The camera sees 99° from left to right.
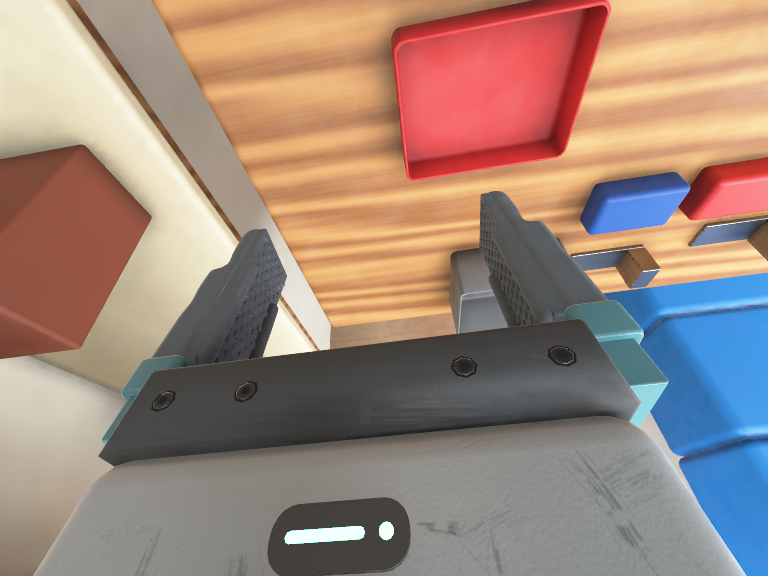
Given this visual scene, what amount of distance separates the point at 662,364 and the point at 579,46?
1052mm

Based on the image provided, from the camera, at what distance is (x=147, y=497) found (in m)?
0.051

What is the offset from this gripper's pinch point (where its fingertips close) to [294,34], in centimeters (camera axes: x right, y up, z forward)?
(-7.8, 20.9, 14.7)

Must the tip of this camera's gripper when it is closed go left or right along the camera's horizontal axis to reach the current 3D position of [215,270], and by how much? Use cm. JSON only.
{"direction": "left", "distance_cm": 6.0}

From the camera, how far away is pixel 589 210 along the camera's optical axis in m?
0.467

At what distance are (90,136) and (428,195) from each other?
422 mm

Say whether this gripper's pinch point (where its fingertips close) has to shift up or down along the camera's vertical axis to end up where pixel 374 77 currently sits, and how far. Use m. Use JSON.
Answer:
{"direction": "up", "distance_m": 0.191}

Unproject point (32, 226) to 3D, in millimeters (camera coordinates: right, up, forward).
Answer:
(-354, 62, 328)

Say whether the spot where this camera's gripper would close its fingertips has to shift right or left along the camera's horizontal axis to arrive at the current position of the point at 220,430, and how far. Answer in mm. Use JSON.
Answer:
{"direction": "left", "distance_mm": 26}

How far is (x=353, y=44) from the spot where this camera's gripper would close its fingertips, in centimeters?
26.0

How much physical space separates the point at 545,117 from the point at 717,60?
0.169 meters

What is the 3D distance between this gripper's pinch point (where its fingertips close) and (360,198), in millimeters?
316

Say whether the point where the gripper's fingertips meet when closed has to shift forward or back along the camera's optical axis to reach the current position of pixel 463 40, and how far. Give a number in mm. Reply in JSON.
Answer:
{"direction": "forward", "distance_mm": 156}

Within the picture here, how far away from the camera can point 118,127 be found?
15.14 inches

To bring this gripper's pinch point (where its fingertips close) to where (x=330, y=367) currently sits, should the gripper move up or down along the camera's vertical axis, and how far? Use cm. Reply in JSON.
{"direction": "down", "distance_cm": 3.9}

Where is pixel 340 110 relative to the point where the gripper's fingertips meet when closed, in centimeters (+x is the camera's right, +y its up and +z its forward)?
(-4.4, 17.0, 20.3)

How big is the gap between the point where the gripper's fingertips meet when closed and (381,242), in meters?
0.372

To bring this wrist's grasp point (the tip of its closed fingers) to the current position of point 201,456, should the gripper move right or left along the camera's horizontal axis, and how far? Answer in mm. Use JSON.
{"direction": "left", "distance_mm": 28}

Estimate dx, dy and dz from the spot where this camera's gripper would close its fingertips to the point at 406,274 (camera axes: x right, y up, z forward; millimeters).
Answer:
(44, 1, 437)

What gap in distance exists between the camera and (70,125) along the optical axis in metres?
0.380
